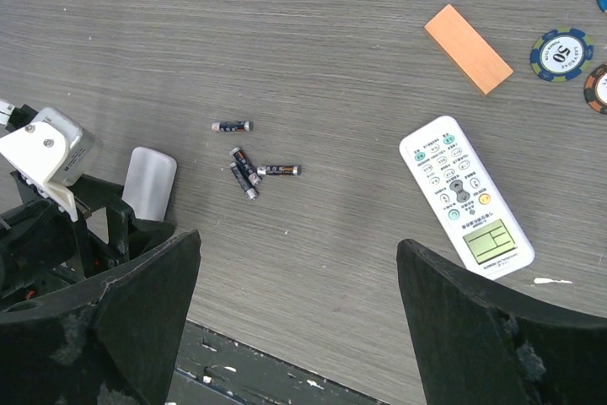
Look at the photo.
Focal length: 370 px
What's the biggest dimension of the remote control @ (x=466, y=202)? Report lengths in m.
0.131 m
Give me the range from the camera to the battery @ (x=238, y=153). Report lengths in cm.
36.4 cm
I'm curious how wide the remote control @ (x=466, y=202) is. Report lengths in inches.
1.9 in
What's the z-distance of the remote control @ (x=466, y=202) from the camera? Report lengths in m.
0.284 m
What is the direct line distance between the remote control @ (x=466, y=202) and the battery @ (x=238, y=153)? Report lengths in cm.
21.4 cm
